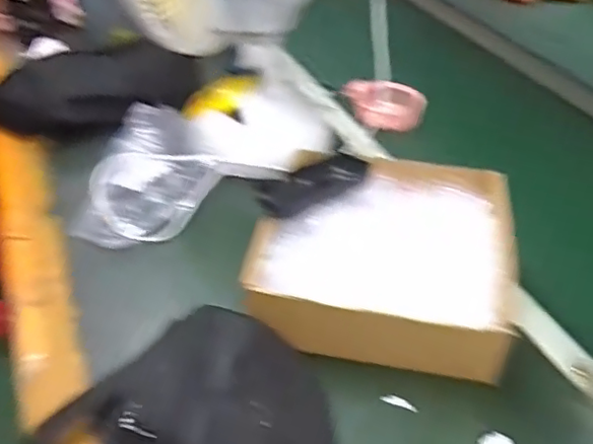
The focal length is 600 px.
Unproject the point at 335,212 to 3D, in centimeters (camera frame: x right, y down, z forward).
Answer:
(3.5, -0.9, 53.4)

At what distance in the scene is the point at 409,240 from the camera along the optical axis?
0.525 metres

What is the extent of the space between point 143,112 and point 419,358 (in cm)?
43.1

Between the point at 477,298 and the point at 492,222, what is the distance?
0.265 ft

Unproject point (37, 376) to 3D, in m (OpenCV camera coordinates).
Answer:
(-0.207, 0.124, 0.479)

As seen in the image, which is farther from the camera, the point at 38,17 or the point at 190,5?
the point at 38,17

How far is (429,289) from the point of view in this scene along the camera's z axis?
497mm

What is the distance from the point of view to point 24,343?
501 millimetres

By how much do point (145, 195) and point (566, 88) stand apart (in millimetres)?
687

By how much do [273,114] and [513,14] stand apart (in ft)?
2.796

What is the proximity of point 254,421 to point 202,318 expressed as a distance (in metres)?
0.087

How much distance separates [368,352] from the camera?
486mm

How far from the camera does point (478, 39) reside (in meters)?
1.017

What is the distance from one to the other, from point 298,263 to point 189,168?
23.0 cm

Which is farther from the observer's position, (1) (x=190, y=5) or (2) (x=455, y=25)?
(2) (x=455, y=25)

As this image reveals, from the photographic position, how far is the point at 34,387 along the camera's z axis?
0.473 meters

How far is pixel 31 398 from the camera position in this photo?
18.32 inches

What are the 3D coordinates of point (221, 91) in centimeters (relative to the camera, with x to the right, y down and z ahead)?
(-8.8, -15.4, 70.4)

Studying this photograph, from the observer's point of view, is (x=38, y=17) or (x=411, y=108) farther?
(x=38, y=17)

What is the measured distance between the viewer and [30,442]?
0.426m

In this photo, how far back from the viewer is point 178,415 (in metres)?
0.373

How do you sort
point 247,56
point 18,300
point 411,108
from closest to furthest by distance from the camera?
1. point 18,300
2. point 247,56
3. point 411,108

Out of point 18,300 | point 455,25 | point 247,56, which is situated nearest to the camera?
point 18,300
